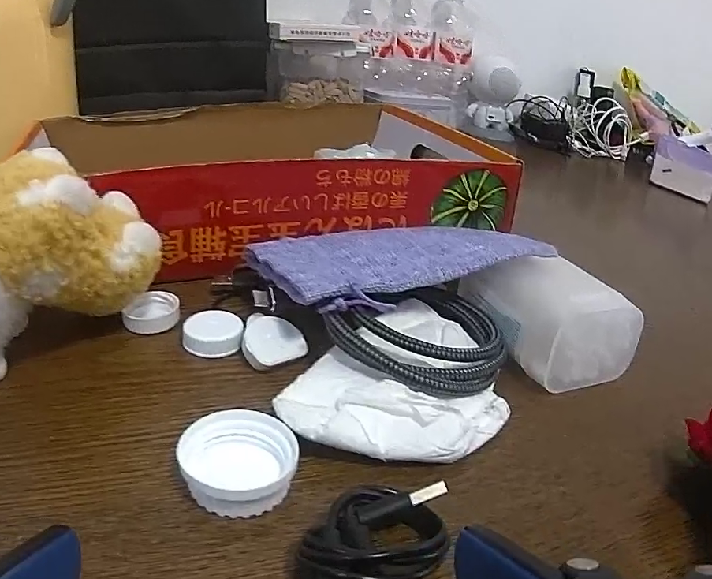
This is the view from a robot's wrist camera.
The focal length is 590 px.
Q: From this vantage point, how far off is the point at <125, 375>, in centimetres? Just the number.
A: 24.7
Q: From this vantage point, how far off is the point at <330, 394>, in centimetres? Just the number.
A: 22.5
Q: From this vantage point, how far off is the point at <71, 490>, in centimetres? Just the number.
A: 18.3
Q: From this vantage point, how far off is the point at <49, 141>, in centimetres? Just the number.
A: 46.0
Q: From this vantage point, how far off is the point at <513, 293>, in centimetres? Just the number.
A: 28.2
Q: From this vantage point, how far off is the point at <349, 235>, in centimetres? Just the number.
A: 32.0
